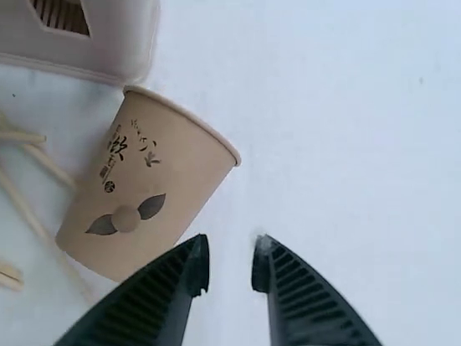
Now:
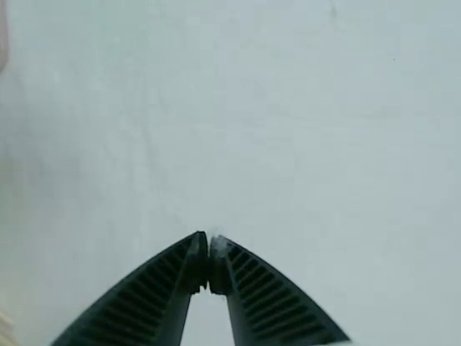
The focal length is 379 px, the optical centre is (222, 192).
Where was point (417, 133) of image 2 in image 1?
out of view
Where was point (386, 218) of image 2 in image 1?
[449, 264]
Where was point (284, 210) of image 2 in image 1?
[360, 242]
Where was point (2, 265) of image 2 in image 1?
hidden
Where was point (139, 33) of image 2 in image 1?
[258, 71]
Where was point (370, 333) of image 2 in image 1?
out of view
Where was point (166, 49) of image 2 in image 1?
[278, 86]
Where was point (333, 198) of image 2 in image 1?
[404, 238]
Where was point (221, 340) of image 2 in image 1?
out of view
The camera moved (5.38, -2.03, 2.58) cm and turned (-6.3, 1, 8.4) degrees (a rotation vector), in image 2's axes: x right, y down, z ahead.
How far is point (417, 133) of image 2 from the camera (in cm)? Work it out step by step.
Same point in image 1: out of view, so can't triangulate
Depth by eye: about 25.9 cm
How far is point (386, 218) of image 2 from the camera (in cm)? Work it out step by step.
Same point in image 1: (449, 264)
Lens distortion: small
With the camera's turn undone = (449, 264) rotated by (6.3, -1, -8.4) degrees = (443, 189)
Disparity in x = 443 - 386 = 57 px
Pixels from centre = 443 - 222 = 221 px
Depth = (focal length * move right - pixels from centre * move ahead) / disparity = (379 * 5.38 - 221 * 2.58) / 57 = (2039.02 - 570.18) / 57 = 1468.84 / 57 = 25.8 cm
